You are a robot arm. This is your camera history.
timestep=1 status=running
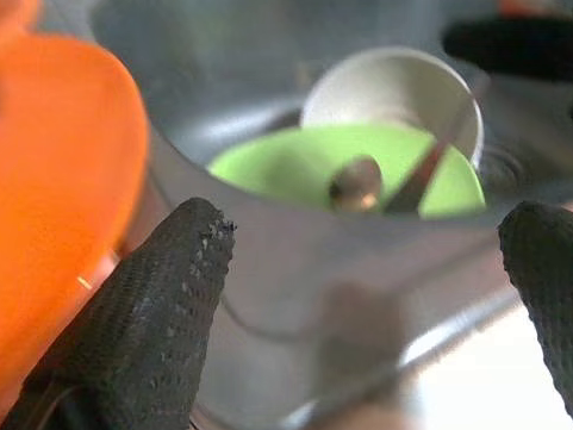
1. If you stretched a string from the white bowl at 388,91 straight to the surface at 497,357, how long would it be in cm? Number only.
36.4
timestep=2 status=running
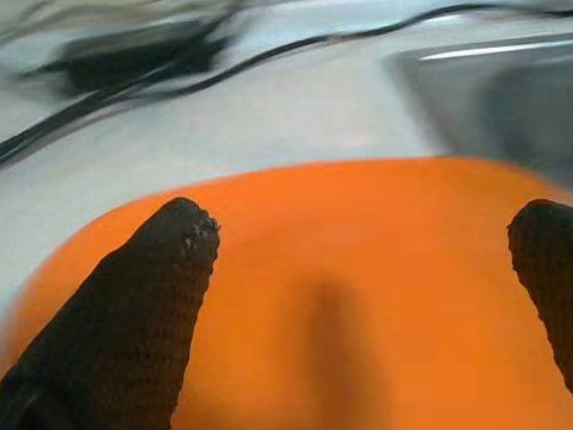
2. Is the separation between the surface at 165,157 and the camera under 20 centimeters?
No
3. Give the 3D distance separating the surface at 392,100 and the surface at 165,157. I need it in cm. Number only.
16.6
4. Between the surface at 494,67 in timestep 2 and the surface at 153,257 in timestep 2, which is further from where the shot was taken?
surface at 494,67 in timestep 2
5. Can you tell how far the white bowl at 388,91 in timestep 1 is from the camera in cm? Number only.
45.9
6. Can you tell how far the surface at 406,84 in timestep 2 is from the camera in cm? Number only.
36.3
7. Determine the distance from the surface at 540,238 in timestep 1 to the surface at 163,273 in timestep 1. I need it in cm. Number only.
6.7
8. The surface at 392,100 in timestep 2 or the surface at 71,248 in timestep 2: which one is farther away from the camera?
surface at 392,100 in timestep 2
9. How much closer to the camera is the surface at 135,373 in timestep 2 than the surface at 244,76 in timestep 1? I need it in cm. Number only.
42.8
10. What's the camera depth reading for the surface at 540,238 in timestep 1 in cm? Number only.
8.5
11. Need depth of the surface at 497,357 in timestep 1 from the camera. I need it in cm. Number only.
13.5
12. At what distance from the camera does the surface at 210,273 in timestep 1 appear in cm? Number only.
8.9
